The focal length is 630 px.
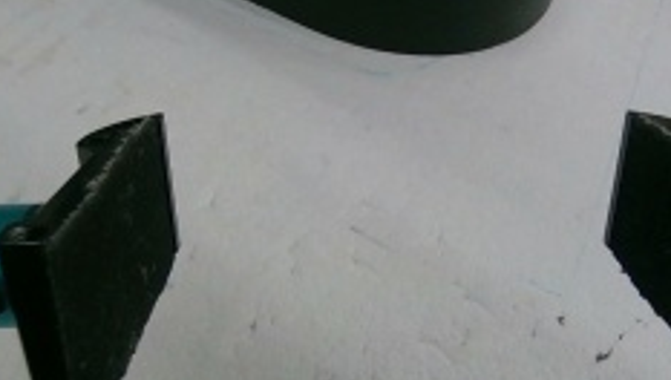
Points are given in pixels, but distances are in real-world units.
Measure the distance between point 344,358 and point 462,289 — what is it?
0.041 meters

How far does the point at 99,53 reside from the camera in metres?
0.223

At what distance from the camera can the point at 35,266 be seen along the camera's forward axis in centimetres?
7.0

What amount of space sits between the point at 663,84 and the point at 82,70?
8.83 inches

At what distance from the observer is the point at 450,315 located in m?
0.176

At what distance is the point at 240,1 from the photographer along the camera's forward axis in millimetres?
251

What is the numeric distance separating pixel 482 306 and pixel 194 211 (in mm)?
88

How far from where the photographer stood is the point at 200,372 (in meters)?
0.158

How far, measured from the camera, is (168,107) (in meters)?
0.211

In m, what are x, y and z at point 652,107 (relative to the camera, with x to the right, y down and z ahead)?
(0.124, -0.032, 0.242)

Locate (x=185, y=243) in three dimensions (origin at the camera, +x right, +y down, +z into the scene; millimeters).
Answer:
(-43, 15, 180)

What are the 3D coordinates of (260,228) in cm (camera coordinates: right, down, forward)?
(-2.2, 1.1, 18.6)

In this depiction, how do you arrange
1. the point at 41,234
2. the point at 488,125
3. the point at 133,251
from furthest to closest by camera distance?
the point at 488,125 > the point at 133,251 > the point at 41,234

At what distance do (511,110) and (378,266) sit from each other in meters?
0.088

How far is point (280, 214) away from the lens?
190 mm

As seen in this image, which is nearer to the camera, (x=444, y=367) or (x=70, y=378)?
(x=70, y=378)

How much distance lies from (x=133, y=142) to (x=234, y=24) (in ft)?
0.518

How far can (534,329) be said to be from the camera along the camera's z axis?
6.93 inches

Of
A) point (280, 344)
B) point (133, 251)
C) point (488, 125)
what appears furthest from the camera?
point (488, 125)

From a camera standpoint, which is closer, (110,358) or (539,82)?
(110,358)

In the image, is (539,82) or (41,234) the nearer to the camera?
(41,234)

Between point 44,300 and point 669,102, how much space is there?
0.245m

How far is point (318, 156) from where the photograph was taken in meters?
0.206
